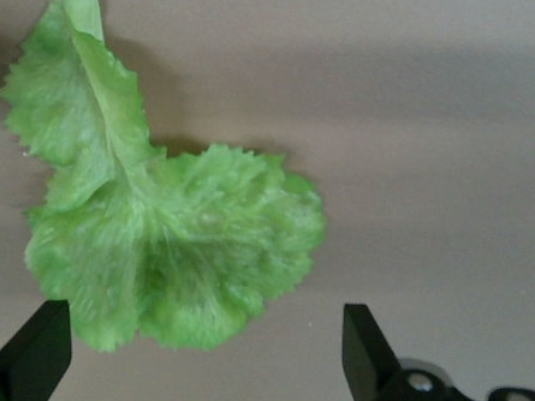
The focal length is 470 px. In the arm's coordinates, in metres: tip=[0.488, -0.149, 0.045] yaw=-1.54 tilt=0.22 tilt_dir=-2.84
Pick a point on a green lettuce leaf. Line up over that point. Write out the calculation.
Green lettuce leaf: pixel (164, 247)
Spot straight below the gripper: (209, 252)
Gap right in the image ≈ -0.020 m
Gap up in the image ≈ 0.004 m
Image right, in the arm's axes = (cos(yaw), sin(yaw)) = (cos(-1.54), sin(-1.54)) = (0.031, -1.000)
Image up, in the arm's axes = (-sin(yaw), cos(yaw)) = (1.000, 0.031)
Move = gap right · image right + gap up · image up = -0.020 · (0.031, -1.000) + 0.004 · (1.000, 0.031) = (0.003, 0.020) m
Goal = tip + move = (0.488, -0.149) + (0.003, 0.020) = (0.491, -0.129) m
Distance to move = √(0.003² + 0.020²) = 0.02022 m
Already lined up (within 0.02 m)? 0.02022 ≥ 0.02, so no
